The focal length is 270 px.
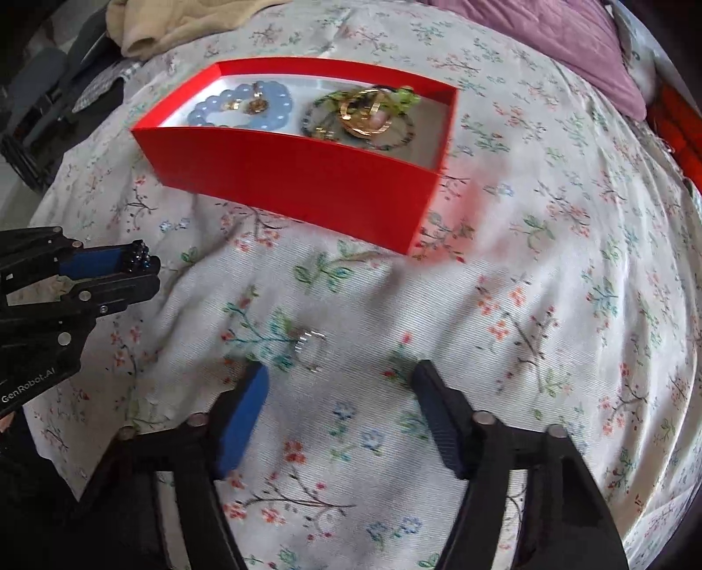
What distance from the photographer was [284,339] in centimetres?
12.4

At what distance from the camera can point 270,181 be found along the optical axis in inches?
4.75

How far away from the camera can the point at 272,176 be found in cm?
11.6

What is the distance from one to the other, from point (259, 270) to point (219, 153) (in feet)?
0.21

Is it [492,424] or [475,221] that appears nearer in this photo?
[492,424]

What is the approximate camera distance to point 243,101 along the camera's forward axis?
0.444 feet

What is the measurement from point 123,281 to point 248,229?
77 millimetres

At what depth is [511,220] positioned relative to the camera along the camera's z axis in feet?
0.46

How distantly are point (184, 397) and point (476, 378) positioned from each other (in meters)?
0.14

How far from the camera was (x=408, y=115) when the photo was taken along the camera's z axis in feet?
0.41

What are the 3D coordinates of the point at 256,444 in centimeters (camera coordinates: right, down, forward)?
(-3.9, 6.6, 10.4)

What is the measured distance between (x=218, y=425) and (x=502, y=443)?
3.37 inches

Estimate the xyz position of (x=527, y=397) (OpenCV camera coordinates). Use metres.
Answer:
(0.093, 0.051, 0.107)

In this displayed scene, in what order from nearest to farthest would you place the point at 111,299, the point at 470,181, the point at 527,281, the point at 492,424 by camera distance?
the point at 492,424
the point at 111,299
the point at 527,281
the point at 470,181

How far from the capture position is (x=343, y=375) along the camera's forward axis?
0.387 feet

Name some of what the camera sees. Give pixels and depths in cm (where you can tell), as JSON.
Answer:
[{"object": "bedspread", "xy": [548, 285], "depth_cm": 12.3}, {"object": "small silver ring", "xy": [309, 350]}, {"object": "box", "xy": [289, 175], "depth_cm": 11.2}, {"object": "purple pillow", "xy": [570, 44]}]

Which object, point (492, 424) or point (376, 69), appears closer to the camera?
point (492, 424)

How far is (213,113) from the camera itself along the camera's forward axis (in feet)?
0.43
